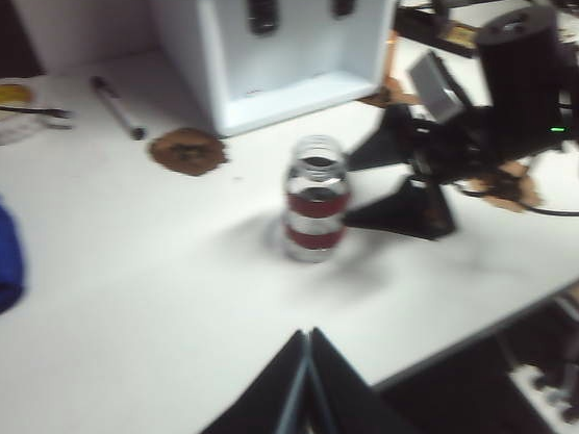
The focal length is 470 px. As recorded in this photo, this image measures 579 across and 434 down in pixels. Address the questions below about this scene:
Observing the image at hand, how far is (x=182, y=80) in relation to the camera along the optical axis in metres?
0.710

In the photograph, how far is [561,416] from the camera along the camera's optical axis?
105.6 centimetres

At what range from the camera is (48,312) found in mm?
466

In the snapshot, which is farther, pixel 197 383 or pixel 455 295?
pixel 455 295

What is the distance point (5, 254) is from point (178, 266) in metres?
0.165

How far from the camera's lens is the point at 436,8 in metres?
0.762

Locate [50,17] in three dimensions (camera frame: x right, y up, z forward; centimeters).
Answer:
(-33.6, 28.2, 68.7)

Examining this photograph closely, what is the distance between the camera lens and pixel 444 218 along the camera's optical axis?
0.370 m

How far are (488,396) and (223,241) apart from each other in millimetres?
913

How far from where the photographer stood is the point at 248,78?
62.7 centimetres

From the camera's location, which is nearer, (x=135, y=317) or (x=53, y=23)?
(x=135, y=317)

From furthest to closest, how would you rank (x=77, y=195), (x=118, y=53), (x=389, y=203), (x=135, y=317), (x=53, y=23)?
(x=118, y=53) → (x=53, y=23) → (x=77, y=195) → (x=135, y=317) → (x=389, y=203)

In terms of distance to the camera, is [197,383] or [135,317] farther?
[135,317]

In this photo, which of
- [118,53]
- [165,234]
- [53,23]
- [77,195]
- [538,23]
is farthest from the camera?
[118,53]

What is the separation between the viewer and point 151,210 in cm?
54.5

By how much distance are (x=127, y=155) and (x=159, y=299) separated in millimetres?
223

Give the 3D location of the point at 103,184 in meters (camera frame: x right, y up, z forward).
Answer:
(-0.222, 0.038, 0.575)

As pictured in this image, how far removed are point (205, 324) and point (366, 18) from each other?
0.427m

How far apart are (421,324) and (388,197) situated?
0.422ft

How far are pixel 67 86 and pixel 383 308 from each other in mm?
560

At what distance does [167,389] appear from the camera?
0.413 m

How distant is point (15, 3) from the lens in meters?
0.662

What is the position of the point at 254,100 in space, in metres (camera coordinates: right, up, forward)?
(-0.047, 0.157, 0.642)
